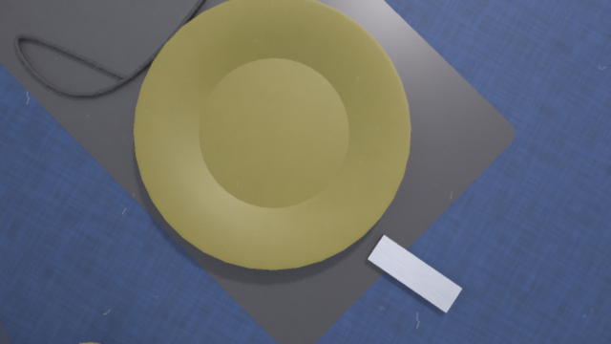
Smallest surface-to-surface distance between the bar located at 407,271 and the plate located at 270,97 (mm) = 18
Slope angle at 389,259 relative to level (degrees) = 0
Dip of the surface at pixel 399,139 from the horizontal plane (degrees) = 17
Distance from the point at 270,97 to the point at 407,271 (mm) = 168
